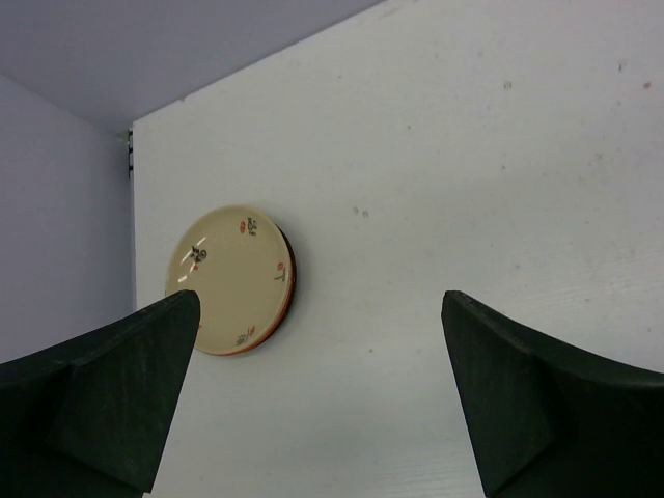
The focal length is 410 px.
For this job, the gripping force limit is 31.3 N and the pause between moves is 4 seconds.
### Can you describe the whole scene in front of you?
I'm looking at a white, speckled surface with a round cream dish on the left side, marked with small dark and red designs around its rim. Plain greyish walls border the surface at the upper left. My two dark gripper fingers show at the lower left and lower right, with nothing held between them.

### Which of the spot at pixel (x=143, y=274) and the cream plate @ (x=230, y=278) is at the front, depth-wise?
The cream plate @ (x=230, y=278).

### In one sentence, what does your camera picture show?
It shows a round, cream-coloured dish with small dark and red markings resting on a marked white surface, with two dark gripper fingers in the foreground.

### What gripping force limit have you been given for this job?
My gripping force limit is 31.3 N.

